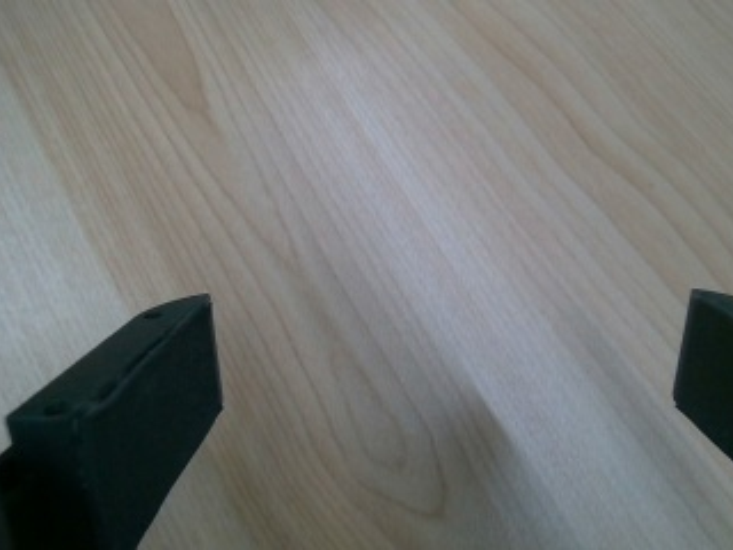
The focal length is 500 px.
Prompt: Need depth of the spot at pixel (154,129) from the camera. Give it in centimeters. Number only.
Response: 13.5

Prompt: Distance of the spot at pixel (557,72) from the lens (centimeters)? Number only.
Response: 17.3

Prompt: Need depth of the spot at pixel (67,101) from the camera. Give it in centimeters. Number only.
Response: 13.4

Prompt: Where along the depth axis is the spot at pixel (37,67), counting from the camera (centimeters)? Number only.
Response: 13.6

